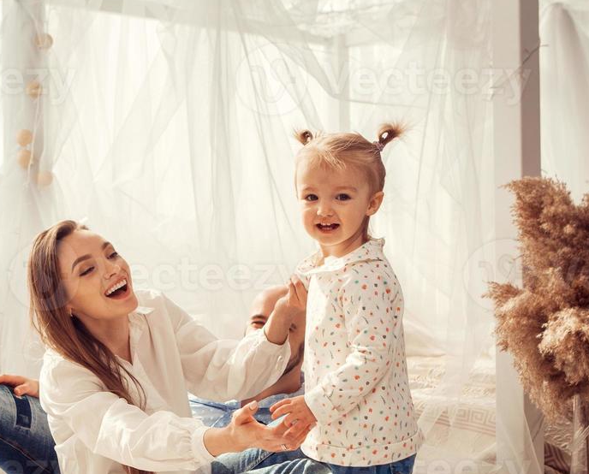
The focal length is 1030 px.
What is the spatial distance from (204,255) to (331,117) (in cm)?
46

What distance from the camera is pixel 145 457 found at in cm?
156

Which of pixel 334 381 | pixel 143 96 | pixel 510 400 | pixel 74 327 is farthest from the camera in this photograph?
pixel 143 96

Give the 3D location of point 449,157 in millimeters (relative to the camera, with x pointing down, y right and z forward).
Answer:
(-172, 334, 2287)

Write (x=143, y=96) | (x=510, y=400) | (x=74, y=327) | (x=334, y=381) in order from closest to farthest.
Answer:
(x=334, y=381) → (x=74, y=327) → (x=510, y=400) → (x=143, y=96)

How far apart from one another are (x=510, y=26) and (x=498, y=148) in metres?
0.25

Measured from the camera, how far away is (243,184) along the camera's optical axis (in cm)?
255

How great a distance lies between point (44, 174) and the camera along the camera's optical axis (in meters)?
2.89

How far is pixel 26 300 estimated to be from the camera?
284cm

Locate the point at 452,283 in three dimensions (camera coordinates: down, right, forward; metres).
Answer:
(0.10, 0.34, 2.26)

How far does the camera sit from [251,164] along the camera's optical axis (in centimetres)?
255

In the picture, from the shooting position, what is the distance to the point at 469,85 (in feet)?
7.46

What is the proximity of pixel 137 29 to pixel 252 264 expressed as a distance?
0.74m

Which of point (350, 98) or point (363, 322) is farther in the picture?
point (350, 98)

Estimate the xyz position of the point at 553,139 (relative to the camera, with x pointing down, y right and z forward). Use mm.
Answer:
(-327, 878, 3612)

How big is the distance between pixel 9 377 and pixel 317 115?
3.15 feet

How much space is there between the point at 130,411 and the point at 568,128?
2.37 m

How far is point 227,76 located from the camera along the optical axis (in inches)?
100

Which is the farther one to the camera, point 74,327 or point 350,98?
point 350,98

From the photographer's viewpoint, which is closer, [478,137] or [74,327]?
[74,327]

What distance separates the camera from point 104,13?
279 centimetres

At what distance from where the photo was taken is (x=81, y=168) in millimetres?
2784

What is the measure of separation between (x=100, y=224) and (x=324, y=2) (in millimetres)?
805
